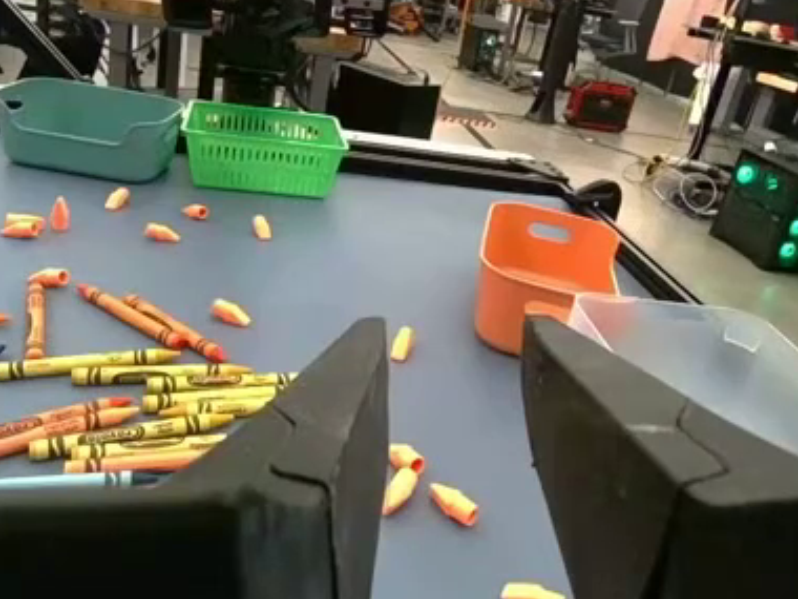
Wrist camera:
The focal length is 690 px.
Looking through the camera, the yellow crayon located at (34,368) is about 345 millimetres away.
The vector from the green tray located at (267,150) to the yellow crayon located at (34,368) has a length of 324 millimetres.
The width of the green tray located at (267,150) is 137 millimetres.
